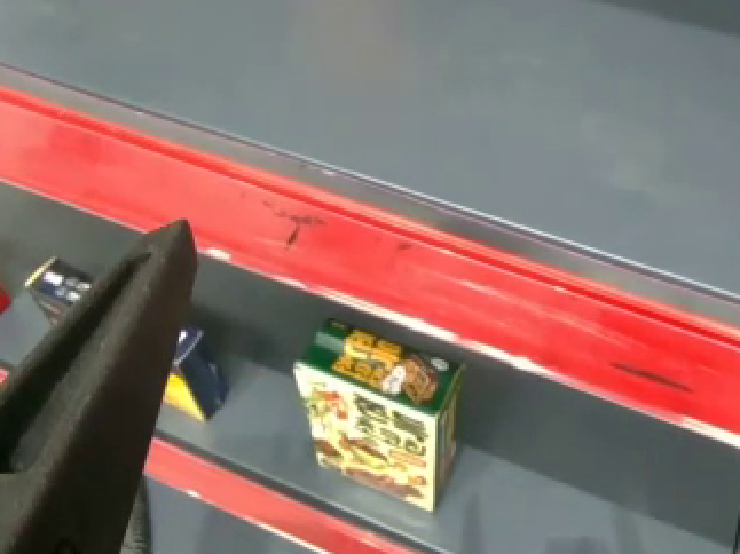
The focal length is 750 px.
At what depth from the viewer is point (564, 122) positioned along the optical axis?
0.30 metres

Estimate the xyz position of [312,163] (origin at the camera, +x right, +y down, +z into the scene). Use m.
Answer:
(-0.021, -0.044, 0.296)

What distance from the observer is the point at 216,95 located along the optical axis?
32.2 centimetres

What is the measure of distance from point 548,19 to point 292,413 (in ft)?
1.47

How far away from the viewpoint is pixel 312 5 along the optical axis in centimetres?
35.6

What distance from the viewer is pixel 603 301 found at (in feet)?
0.85

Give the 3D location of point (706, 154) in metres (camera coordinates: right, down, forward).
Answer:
(0.133, -0.048, 0.286)

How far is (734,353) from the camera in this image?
9.73 inches

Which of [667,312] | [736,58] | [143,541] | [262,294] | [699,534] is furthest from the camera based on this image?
[143,541]

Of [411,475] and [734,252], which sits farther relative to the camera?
[411,475]

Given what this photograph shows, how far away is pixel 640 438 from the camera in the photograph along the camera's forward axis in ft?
2.02

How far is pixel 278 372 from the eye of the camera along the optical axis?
71.5 cm

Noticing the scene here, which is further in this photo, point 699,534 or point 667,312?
point 699,534

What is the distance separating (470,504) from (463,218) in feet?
1.27

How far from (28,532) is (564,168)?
248 mm

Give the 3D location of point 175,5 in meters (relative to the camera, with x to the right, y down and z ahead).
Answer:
(-0.089, -0.127, 0.360)

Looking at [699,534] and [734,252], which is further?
[699,534]

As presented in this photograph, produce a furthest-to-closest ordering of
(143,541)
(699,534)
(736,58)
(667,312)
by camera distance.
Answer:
(143,541)
(699,534)
(736,58)
(667,312)

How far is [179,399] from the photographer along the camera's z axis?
2.229 feet

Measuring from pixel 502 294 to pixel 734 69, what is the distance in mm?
152

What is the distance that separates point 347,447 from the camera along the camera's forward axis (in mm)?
611

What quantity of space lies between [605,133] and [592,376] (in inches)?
3.85

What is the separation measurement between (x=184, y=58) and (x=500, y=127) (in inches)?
5.60
